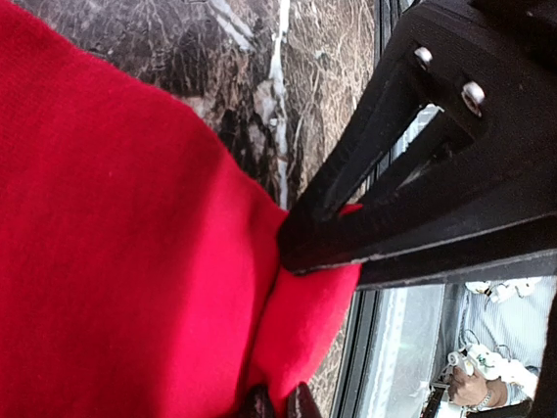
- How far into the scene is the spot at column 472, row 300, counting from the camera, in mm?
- 820 mm.
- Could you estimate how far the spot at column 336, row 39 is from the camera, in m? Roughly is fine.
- 0.15 m.
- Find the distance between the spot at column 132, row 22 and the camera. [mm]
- 61 mm.
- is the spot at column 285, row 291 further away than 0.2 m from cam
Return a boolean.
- False
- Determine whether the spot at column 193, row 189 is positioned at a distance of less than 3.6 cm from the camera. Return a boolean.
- False
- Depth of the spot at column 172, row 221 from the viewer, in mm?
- 63 mm.
